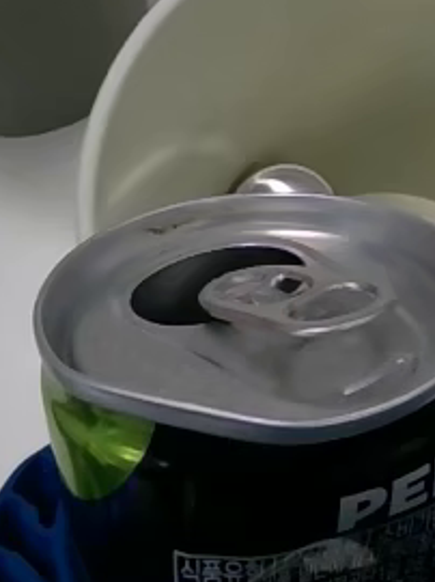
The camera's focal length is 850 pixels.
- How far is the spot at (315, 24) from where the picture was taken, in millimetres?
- It's roughly 325mm from the lens.
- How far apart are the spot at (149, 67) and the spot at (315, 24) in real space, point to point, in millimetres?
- Roughly 81mm.
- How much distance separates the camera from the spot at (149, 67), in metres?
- I'd say 0.281m.
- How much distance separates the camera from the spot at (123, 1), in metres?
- It's roughly 0.471m from the lens.
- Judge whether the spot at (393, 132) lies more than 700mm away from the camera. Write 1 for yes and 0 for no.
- 0
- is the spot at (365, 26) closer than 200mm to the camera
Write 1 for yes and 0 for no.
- 0
